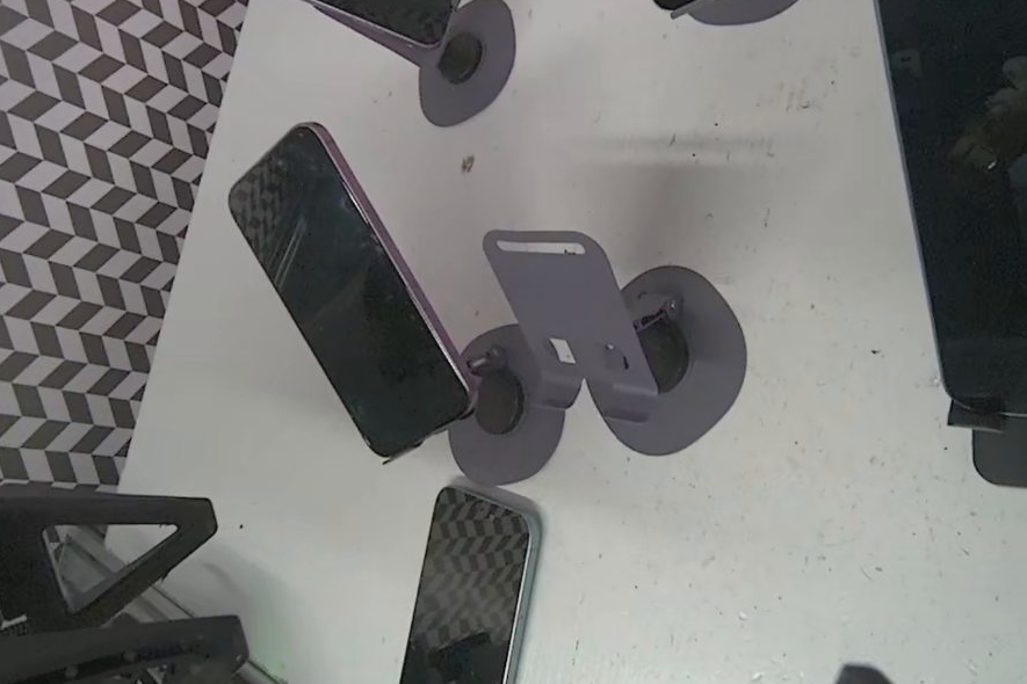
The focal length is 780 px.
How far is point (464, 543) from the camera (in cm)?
41.2
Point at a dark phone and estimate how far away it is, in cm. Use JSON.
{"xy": [299, 210], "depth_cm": 36.7}
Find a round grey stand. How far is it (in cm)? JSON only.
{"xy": [462, 79], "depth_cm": 49.6}
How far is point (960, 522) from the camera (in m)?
0.29
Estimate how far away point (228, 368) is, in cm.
58.6
